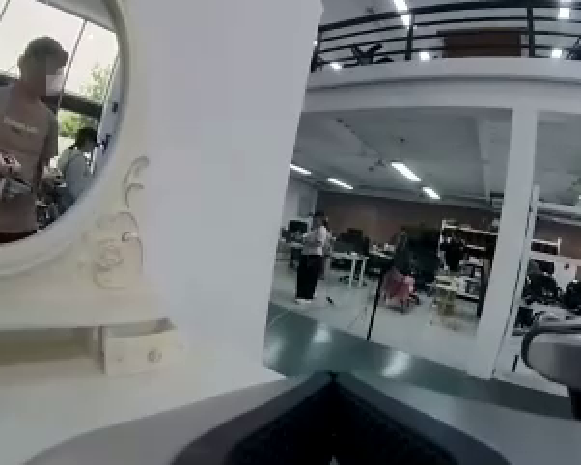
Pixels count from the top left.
**distance camera the spot at pixel (464, 80)
In feet, please. Roughly is fine. Leave out the unit.**
7

**Can you tell me which is farther away, the spot at pixel (203, 296) or the spot at pixel (329, 103)?**
spot at pixel (329, 103)

**So how far away from us is the spot at pixel (307, 317) in this picture? In feet, please. Roughly is fine. Leave out the unit.**
11

**If I drew a straight line from the spot at pixel (203, 296) to the spot at pixel (464, 80), how long would it be? In feet, please. Roughly is fine. Leave out the unit.**
9

